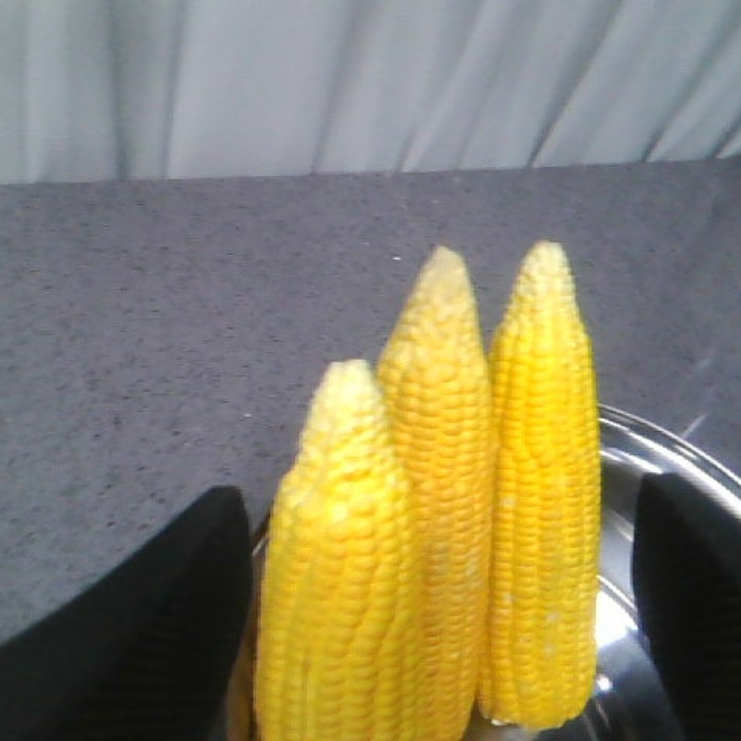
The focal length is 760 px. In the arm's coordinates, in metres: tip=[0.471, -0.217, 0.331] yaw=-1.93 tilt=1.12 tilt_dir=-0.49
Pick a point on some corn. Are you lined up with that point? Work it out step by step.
Corn: pixel (340, 667)
Where the gripper would land if it went straight down: (310, 731)
Gap right in the picture: about 0.005 m
Gap up in the picture: about 0.013 m
Picture right, in the arm's axes = (cos(yaw), sin(yaw)) = (cos(-1.93), sin(-1.93)) = (-0.352, -0.936)
Picture up, in the arm's axes = (-sin(yaw), cos(yaw)) = (0.936, -0.352)
Move = gap right * picture right + gap up * picture up = 0.005 * (-0.352, -0.936) + 0.013 * (0.936, -0.352) = (0.010, -0.009) m
Target = tip + move = (0.471, -0.217) + (0.010, -0.009) = (0.481, -0.226) m
Length of the move = sqrt(0.010^2 + (-0.009)^2) = 0.013 m
Lined up (within 0.02 m)? 0.013 < 0.02, so yes
